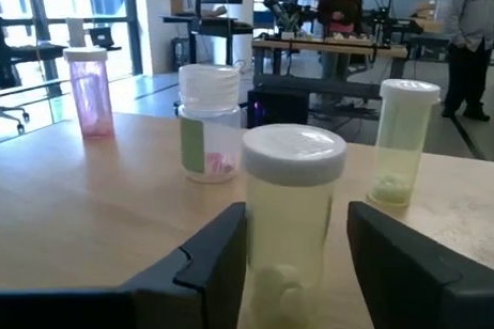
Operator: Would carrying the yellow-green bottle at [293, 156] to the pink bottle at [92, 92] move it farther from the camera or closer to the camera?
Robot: farther
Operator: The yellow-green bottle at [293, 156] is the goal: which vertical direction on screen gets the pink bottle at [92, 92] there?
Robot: down
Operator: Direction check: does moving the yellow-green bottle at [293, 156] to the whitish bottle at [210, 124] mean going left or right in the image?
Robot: left
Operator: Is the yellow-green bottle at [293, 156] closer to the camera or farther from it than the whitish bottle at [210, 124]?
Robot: closer
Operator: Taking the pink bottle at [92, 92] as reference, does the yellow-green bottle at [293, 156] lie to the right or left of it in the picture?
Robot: right
